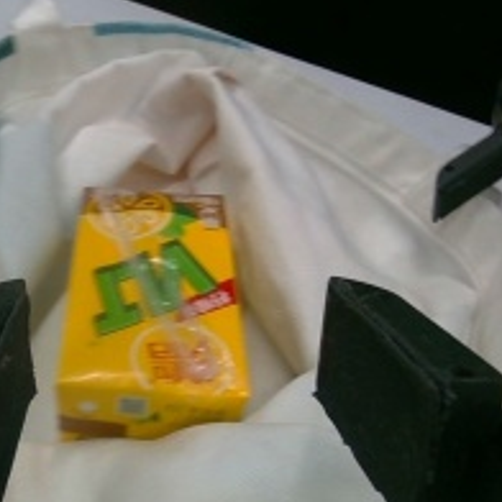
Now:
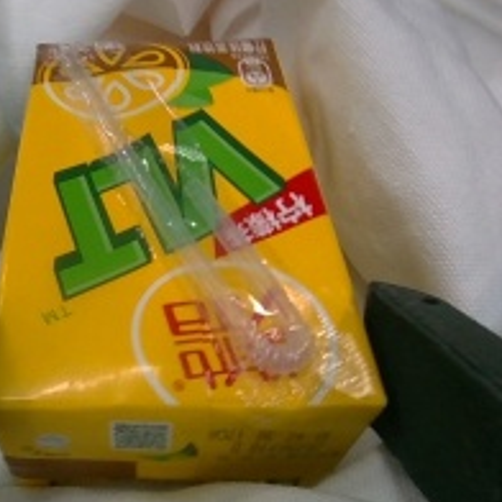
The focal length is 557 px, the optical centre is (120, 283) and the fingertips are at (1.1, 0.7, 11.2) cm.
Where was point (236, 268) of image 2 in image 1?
[187, 328]
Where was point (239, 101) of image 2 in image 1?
[198, 235]
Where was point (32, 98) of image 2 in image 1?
[80, 223]
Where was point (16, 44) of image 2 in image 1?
[70, 183]
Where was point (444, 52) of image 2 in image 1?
[311, 213]
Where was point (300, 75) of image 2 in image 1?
[236, 216]
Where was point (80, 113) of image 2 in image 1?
[108, 235]
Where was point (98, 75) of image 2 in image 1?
[120, 211]
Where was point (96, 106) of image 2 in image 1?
[117, 231]
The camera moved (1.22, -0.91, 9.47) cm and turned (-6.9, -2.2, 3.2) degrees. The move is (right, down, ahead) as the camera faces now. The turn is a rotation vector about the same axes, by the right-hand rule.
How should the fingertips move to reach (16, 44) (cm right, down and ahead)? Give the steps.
Same point in image 1: (70, 183)
Lens distortion: small
With the camera's turn undone = (70, 183) rotated by (6.9, 2.2, -3.2) degrees = (83, 115)
Parallax in y = 115 - 44 = 71 px
Pixels from centre = 115 - 283 = -168 px
Depth = (focal length * move down - pixels from centre * move ahead) / parallax = (557 * (-0.91) - (-168) * 9.47) / 71 = (-506.87 - (-1590.96)) / 71 = 1084.09 / 71 = 15.3 cm
Right of the camera = (x - centre x) * depth / focal length = (16 - 120) * 15.3 / 557 = -2.9 cm
Down from the camera = (y - centre y) * depth / focal length = (44 - 283) * 15.3 / 557 = -6.6 cm
From the fingertips = (right, down, depth) - fingertips = (-2.9, -6.6, 15.3) - (1.1, 0.7, 11.2) = (-4.0, -7.3, 4.1) cm
Is that point where the fingertips would close? no
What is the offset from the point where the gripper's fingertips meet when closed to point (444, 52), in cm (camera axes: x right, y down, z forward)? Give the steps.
Same point in image 1: (311, 213)
Lens distortion: small
With the camera's turn undone = (311, 213) rotated by (6.9, 2.2, -3.2) degrees = (334, 130)
Parallax in x = 334 - 444 = -110 px
Pixels from centre = 334 - 120 = 214 px
Depth = (focal length * move right - pixels from centre * move ahead) / parallax = (557 * 1.22 - 214 * 9.47) / (-110) = (679.54 - 2026.58) / (-110) = -1347.04 / (-110) = 12.2 cm
Right of the camera = (x - centre x) * depth / focal length = (444 - 120) * 12.2 / 557 = 7.1 cm
Down from the camera = (y - centre y) * depth / focal length = (52 - 283) * 12.2 / 557 = -5.1 cm
From the fingertips = (right, down, depth) - fingertips = (7.1, -5.1, 12.2) - (1.1, 0.7, 11.2) = (6.0, -5.8, 1.0) cm
Is that point where the fingertips would close? no
